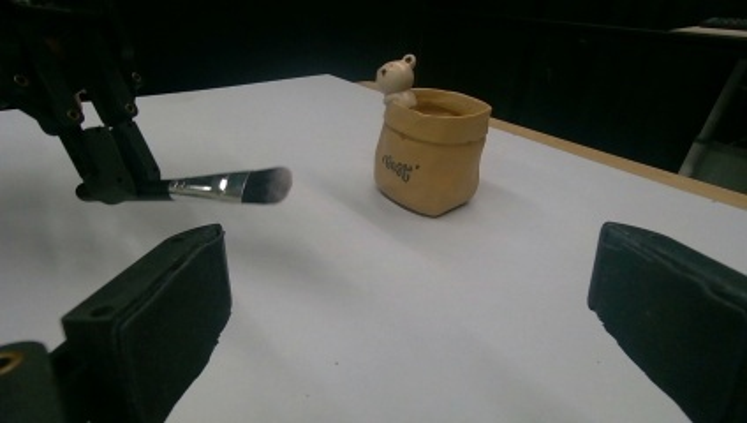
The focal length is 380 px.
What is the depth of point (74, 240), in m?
0.246
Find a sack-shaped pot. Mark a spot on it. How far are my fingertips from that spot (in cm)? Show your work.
Where the fingertips would meet: at (403, 233), depth ≈ 11.2 cm
Sack-shaped pot: at (432, 140), depth ≈ 26.1 cm
Forward = object depth − fingertip depth = 26.1 − 11.2 = 14.9 cm
Right of the fingertips ≈ 3.2 cm
Down from the fingertips ≈ -5.5 cm
Total distance = √(forward² + right² + down²) = √(14.9² + 3.2² + (-5.5)²) = 16.2 cm
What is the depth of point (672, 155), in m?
1.452
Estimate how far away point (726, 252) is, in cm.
27.0
